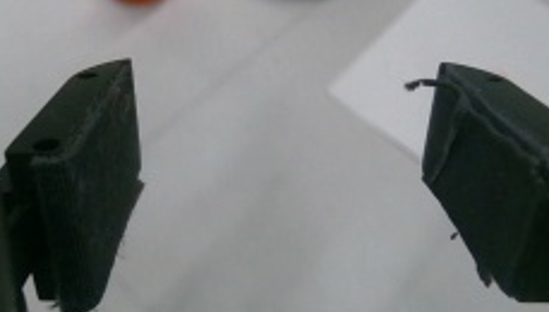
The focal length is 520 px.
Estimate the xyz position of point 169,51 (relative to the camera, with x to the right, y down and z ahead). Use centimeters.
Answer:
(-3.9, -3.8, 18.9)

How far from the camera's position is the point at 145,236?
15.4cm

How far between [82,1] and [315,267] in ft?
0.432

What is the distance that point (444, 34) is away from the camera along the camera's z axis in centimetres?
21.2

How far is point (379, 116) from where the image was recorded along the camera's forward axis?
18.8 centimetres

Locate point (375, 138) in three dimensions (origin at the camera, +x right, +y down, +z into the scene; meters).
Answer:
(0.035, -0.006, 0.183)

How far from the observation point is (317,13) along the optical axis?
20.9 cm

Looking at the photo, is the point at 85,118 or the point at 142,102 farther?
the point at 142,102

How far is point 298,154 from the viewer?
0.175 metres

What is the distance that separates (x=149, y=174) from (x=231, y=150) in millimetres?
28

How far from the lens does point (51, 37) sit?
7.27 inches

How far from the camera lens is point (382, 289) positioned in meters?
0.157

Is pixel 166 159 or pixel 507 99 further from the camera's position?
pixel 166 159

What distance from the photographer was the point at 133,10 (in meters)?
0.196

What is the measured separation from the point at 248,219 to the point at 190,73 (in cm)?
5.9

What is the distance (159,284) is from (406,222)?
0.261 feet

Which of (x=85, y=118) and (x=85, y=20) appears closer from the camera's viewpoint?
(x=85, y=118)

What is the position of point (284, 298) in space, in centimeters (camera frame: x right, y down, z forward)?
(0.3, 4.1, 15.1)

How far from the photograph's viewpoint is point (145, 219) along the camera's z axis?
156 mm

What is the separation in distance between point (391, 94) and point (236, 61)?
5.9 cm

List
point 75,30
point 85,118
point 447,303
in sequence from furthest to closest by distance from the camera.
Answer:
point 75,30 → point 447,303 → point 85,118

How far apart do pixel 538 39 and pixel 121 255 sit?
185 millimetres

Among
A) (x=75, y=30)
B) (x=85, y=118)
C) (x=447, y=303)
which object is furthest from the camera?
(x=75, y=30)
